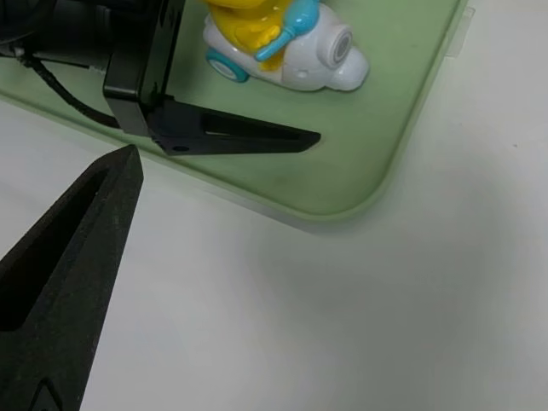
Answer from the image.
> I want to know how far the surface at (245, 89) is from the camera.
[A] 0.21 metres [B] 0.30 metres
B
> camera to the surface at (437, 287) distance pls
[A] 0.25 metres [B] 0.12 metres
A
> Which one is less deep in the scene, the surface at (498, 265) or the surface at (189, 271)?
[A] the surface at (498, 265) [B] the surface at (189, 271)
A
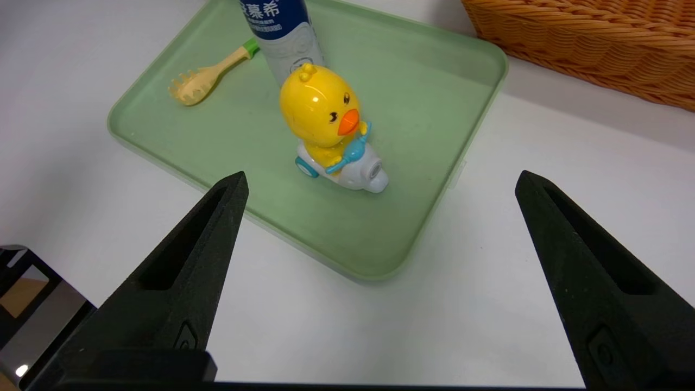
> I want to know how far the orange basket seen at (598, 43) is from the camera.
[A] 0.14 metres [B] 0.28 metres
B
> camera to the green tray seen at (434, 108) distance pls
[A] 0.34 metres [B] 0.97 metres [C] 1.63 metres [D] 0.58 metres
A
